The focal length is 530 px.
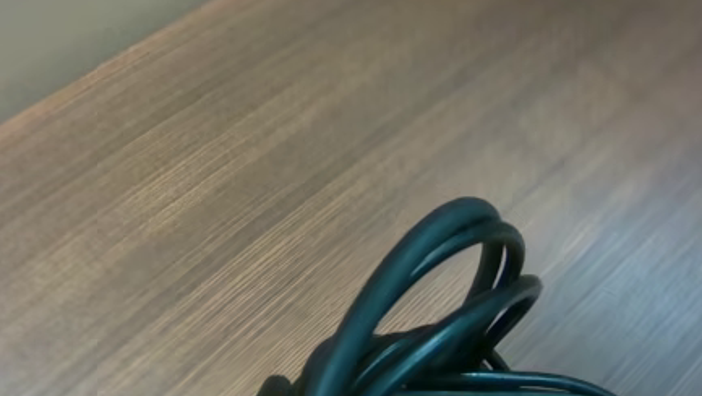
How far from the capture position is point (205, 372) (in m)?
0.306

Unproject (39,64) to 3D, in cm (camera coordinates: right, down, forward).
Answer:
(-26.0, -11.2, 42.0)

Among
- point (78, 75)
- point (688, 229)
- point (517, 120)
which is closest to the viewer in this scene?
point (688, 229)

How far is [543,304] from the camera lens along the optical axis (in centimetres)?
33.3

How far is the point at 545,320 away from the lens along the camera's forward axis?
12.89 inches

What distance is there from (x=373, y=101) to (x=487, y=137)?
0.091 metres

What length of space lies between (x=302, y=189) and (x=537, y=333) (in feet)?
0.589

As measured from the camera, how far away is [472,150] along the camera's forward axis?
15.63 inches

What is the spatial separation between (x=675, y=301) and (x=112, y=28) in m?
0.474

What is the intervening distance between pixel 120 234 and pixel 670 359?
1.166 feet

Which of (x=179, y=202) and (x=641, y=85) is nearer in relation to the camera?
(x=179, y=202)

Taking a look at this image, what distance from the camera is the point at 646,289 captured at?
1.115 ft

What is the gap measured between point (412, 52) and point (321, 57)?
76 millimetres

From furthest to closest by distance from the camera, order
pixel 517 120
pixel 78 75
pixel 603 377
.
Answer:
pixel 78 75 → pixel 517 120 → pixel 603 377

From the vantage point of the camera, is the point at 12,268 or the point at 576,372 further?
the point at 12,268

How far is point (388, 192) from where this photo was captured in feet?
1.234

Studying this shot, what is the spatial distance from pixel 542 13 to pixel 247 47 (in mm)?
258

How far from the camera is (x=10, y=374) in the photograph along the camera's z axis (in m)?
0.302

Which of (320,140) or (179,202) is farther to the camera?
(320,140)

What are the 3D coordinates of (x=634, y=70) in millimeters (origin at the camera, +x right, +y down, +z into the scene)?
(225, -101, 441)

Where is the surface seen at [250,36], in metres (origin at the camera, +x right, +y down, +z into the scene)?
(-0.089, -0.142, 0.462)

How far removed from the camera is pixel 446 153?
0.395m

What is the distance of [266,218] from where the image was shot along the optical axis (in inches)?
14.31
